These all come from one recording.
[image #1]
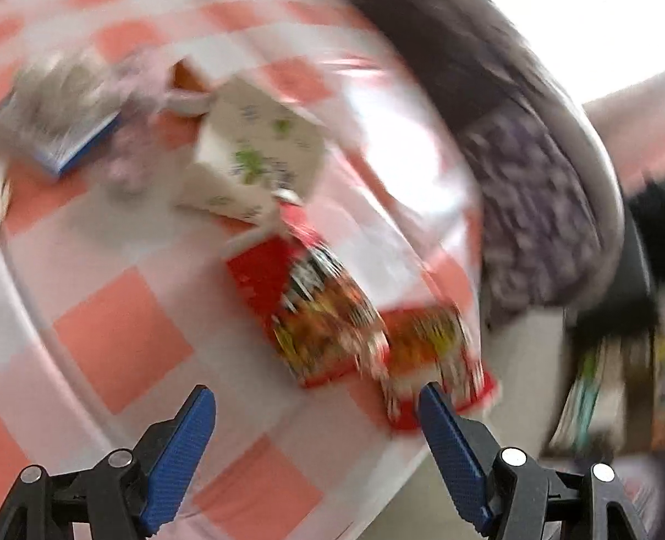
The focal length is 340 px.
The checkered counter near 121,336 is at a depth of 6 in.
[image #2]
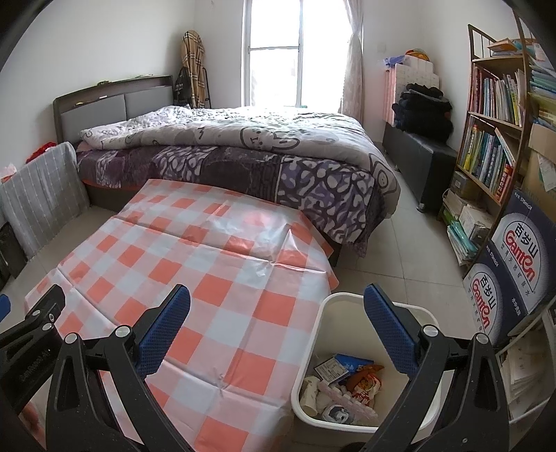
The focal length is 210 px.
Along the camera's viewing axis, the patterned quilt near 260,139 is 27 in out.
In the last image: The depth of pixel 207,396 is 8 in.
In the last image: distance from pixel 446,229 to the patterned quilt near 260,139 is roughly 44 in
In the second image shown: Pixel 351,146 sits 24 in from the camera.
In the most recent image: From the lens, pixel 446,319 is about 21 in away.
